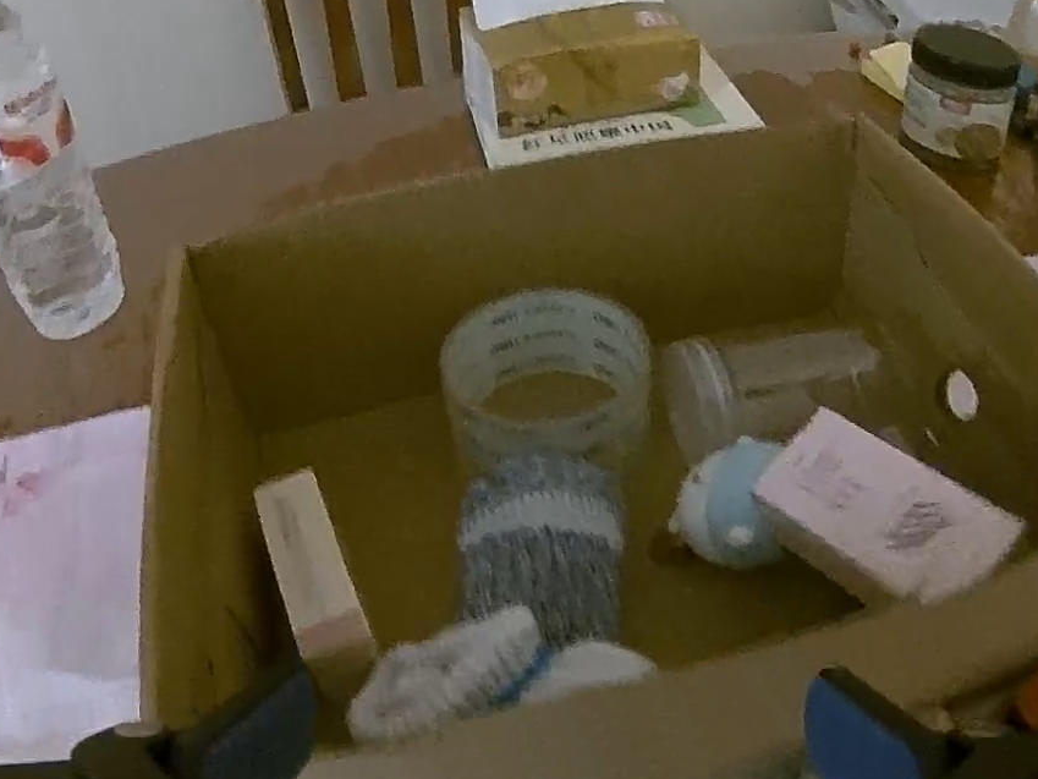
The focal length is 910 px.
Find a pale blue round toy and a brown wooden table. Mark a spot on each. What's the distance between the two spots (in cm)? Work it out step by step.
Pale blue round toy: pixel (731, 517), depth ≈ 30.3 cm
Brown wooden table: pixel (279, 181), depth ≈ 55.1 cm
Offset in the image plane ≈ 31.2 cm
Depth offset = 55.1 − 30.3 = 24.8 cm
Distance = √(offset in the image plane² + depth offset²) = √(31.2² + 24.8²) = 39.9 cm
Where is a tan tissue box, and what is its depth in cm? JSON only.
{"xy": [585, 65], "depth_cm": 49.8}
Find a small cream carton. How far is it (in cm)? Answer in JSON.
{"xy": [316, 579], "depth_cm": 29.0}
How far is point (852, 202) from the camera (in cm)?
37.7
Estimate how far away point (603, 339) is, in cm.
37.6
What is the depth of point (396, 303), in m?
0.359
